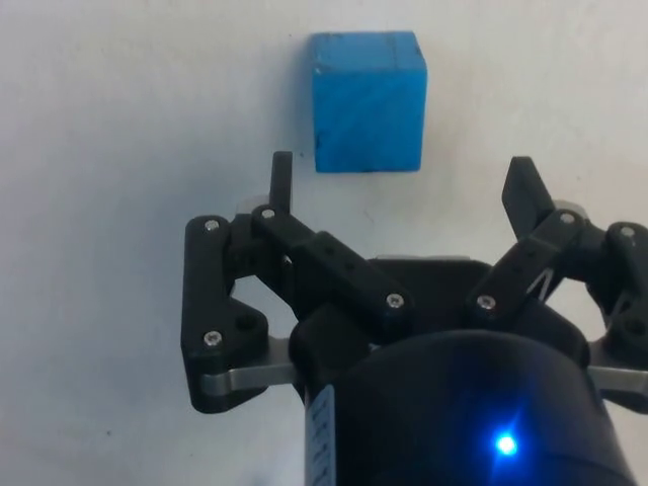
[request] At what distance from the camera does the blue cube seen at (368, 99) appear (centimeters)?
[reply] It's about 26.4 cm away.
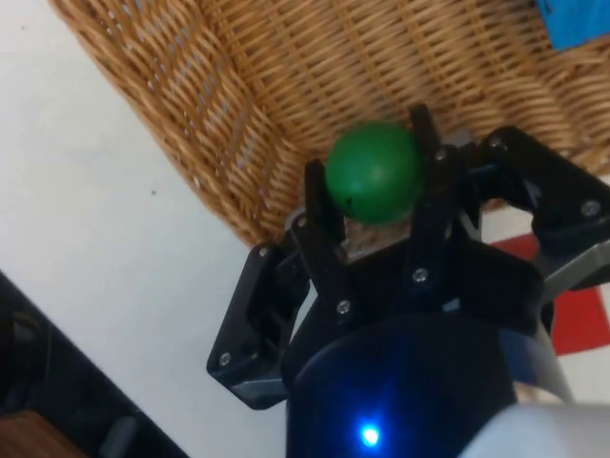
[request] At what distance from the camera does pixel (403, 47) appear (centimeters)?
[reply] It's about 26.6 cm away.
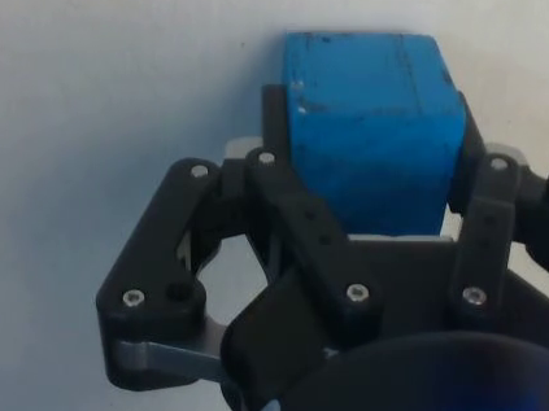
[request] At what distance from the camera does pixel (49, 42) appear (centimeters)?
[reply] It's about 26.6 cm away.
